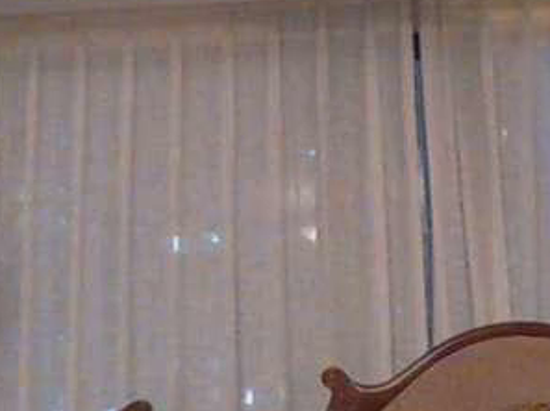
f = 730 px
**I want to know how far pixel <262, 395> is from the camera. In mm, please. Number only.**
2652

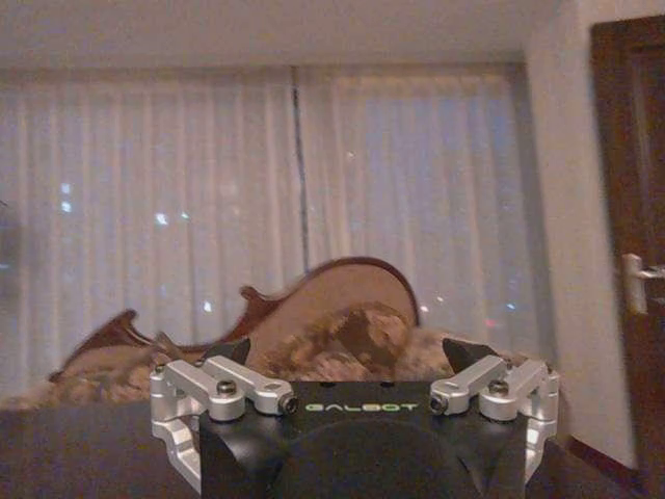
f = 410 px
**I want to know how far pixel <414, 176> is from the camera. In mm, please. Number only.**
2739

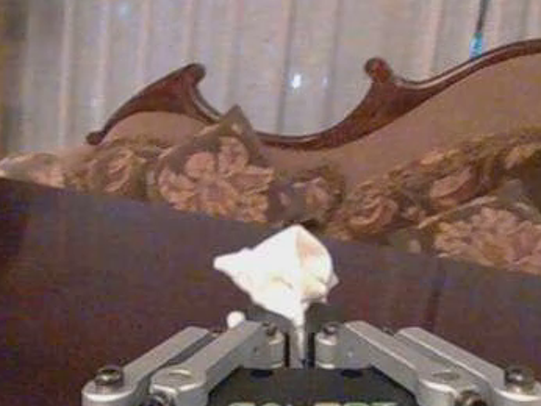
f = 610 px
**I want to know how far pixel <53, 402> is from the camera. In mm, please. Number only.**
295

